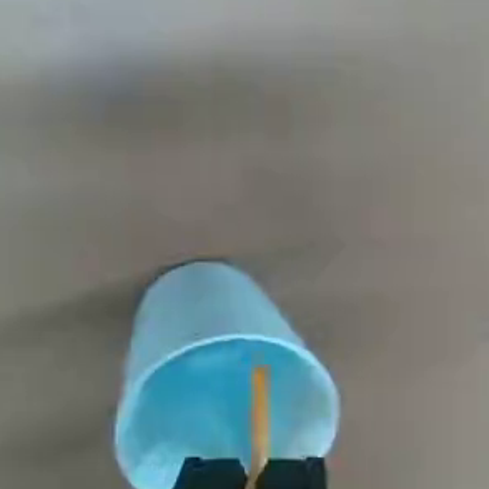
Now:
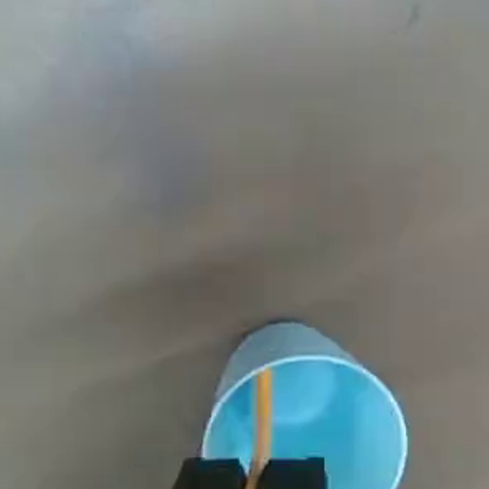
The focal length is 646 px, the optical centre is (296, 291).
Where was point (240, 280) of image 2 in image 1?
[176, 210]
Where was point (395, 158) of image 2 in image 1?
[364, 111]
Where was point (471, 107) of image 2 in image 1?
[452, 74]
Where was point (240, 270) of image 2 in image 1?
[178, 199]
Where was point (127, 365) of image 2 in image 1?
[33, 281]
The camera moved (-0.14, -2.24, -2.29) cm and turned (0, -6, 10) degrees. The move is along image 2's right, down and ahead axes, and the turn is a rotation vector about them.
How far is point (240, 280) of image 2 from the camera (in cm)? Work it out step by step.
Same point in image 1: (176, 210)
Lens distortion: small
Without the rotation = (176, 210) rotated by (0, 6, -10) degrees = (233, 227)
Shift in y = 227 - 280 = -53 px
Pixels from centre = 227 - 291 = -64 px
Depth = (focal length * move down - pixels from centre * move ahead) / shift = (646 * (-2.24) - (-64) * (-2.29)) / (-53) = (-1447.04 - 146.56) / (-53) = -1593.6 / (-53) = 30.1 cm
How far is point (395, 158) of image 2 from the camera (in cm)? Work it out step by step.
Same point in image 1: (364, 111)
Lens distortion: small
Without the rotation = (364, 111) rotated by (0, 6, -10) degrees = (400, 93)
Shift in y = 93 - 158 = -65 px
Pixels from centre = 93 - 291 = -198 px
Depth = (focal length * move down - pixels from centre * move ahead) / shift = (646 * (-2.24) - (-198) * (-2.29)) / (-65) = (-1447.04 - 453.42) / (-65) = -1900.46 / (-65) = 29.2 cm
